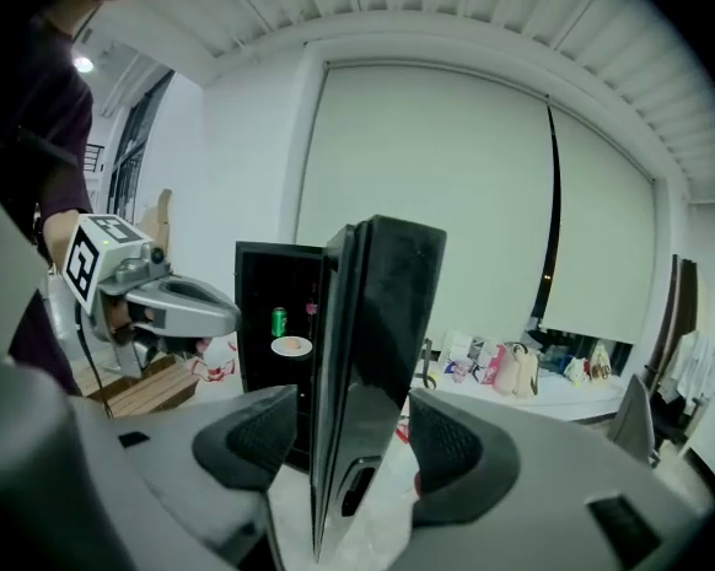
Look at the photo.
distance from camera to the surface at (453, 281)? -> ~1086 mm.
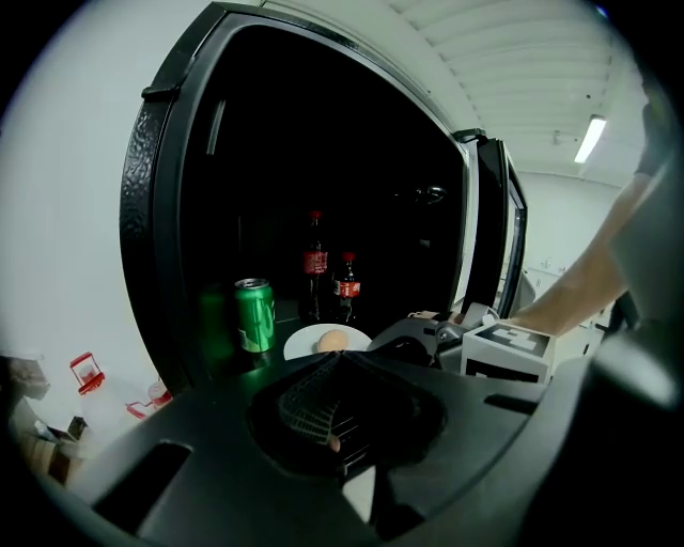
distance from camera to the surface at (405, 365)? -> ~77 mm.
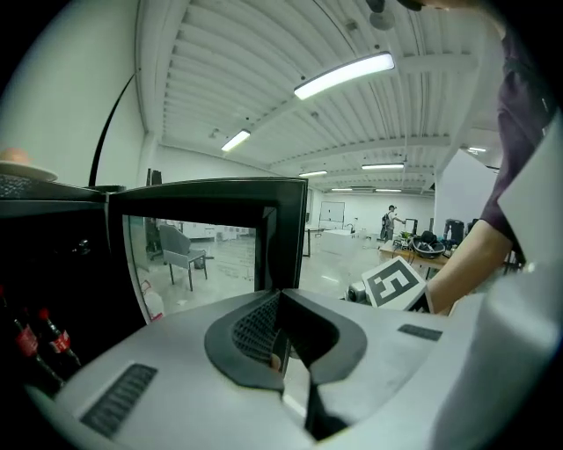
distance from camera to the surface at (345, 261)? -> ~2944 mm.
